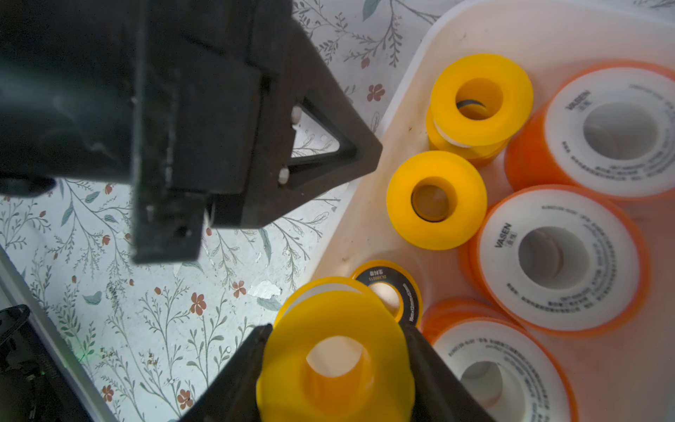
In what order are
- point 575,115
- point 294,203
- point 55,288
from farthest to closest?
point 55,288
point 575,115
point 294,203

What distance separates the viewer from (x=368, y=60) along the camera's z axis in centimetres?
22.5

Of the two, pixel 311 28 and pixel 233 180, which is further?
pixel 311 28

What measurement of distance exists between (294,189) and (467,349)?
4.74 inches

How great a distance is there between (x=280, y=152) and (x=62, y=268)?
1.234ft

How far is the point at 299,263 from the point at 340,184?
0.123 metres

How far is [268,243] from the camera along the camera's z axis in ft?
0.725

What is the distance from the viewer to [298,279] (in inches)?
8.20

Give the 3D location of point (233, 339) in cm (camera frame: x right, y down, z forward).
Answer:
(-9.2, 11.4, 21.5)

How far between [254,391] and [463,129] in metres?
0.165

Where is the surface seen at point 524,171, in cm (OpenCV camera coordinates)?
(12.5, -2.1, 15.5)

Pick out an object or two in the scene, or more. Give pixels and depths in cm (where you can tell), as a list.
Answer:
- yellow roll (292, 365): 8.0 cm
- black-faced roll (369, 277)

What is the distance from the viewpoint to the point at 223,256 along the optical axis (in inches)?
9.09

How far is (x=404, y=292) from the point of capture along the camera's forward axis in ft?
0.551

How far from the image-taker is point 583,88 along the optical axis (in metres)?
0.131

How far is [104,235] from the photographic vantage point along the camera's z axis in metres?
0.273

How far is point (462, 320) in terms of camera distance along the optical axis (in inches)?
5.08

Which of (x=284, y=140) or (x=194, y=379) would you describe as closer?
(x=284, y=140)
